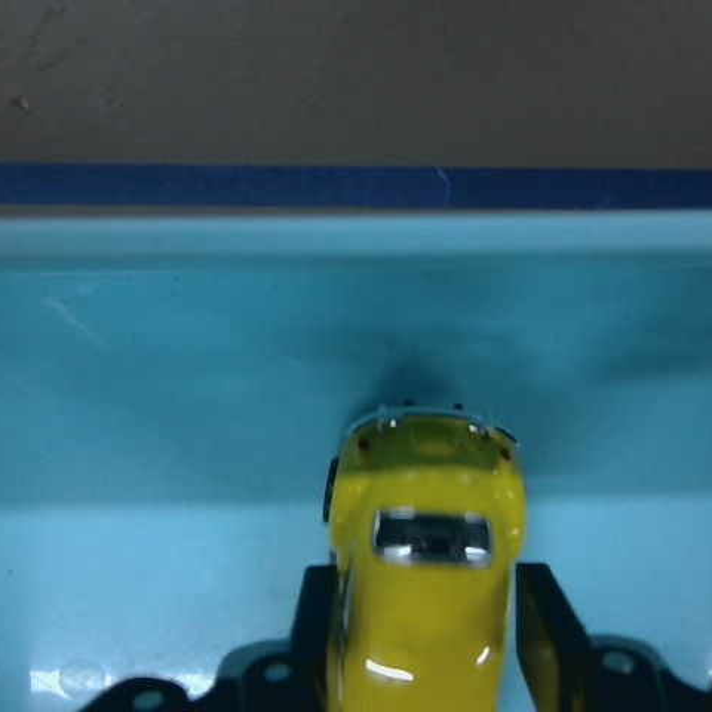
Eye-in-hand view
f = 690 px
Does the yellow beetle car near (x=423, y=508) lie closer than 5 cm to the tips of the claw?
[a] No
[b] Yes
b
